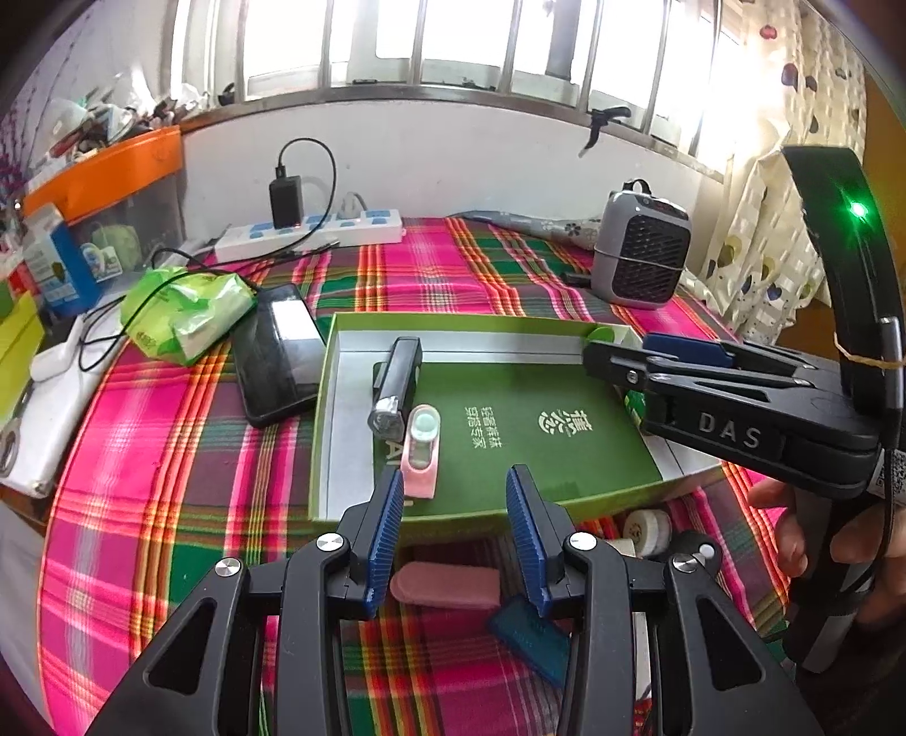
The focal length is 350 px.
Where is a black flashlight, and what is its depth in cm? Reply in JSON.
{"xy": [396, 379], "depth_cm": 19.4}
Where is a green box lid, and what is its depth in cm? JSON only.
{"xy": [453, 325], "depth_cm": 24.2}
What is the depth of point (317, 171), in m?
0.43
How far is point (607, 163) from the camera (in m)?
0.47
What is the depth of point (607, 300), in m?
0.35
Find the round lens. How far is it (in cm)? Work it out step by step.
Location: (422, 453)
Edge pixels: (402, 450), (439, 453)
Apparent span = sqrt((439 - 402)**2 + (453 - 450)**2) = 37 px
Actual span ~ 1.8 cm
Distance from the camera = focal length * actual span / apparent span = 350 * 1.8 / 37 = 17.0 cm
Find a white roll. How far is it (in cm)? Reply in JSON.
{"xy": [642, 526], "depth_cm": 15.3}
